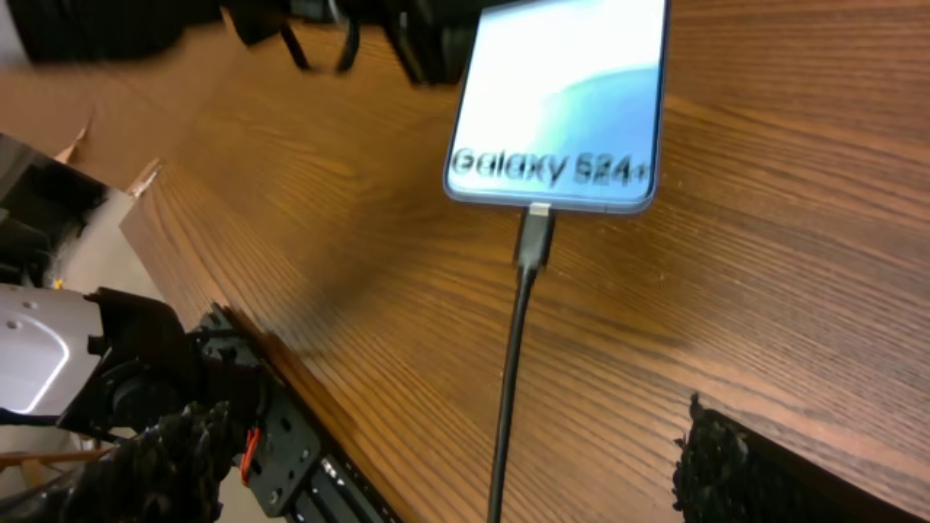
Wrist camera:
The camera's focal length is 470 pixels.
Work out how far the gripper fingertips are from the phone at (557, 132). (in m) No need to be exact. 0.11 metres
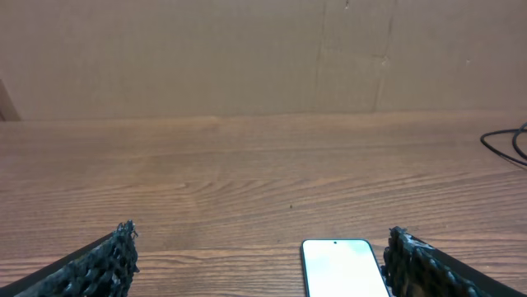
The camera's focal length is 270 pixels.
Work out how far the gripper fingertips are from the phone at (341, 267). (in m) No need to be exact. 0.22 metres
